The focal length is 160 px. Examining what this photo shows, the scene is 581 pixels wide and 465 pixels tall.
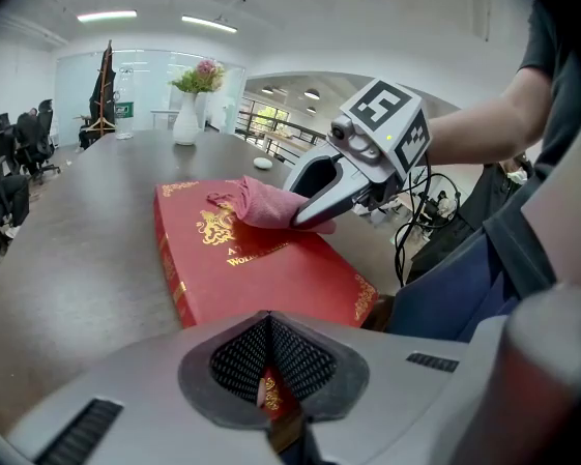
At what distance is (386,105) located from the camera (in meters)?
0.117

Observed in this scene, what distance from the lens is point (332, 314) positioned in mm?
124

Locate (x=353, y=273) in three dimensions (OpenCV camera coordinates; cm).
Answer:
(7.3, 4.7, 17.2)

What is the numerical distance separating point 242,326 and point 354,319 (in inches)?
3.83

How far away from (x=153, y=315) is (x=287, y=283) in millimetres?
129

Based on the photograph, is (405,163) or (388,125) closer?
(388,125)

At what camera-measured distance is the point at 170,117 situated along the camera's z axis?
8.116 ft

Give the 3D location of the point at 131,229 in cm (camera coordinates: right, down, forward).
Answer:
(-21.5, -0.5, 14.9)

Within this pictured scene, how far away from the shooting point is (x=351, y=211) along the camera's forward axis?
48.4 cm

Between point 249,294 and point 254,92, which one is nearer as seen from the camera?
point 249,294

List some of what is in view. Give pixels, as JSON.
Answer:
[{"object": "glazed wall", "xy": [149, 78]}]

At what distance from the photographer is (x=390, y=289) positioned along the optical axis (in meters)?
0.258

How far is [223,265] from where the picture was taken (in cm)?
12.6

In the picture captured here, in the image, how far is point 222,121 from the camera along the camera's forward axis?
13.250 feet

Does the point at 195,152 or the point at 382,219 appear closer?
the point at 195,152

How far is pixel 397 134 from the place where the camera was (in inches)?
4.45

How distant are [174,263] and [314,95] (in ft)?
18.355

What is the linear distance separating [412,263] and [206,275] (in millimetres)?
506
